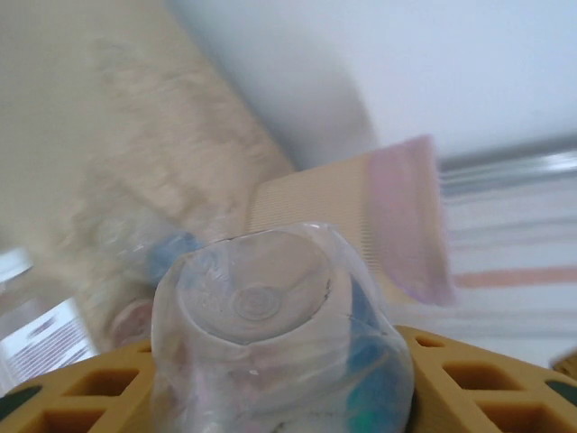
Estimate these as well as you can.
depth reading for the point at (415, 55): 646 mm
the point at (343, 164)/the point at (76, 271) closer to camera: the point at (76, 271)
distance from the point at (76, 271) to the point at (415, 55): 644 mm
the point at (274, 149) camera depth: 746 mm
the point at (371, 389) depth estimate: 61 mm
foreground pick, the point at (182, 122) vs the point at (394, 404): the point at (394, 404)
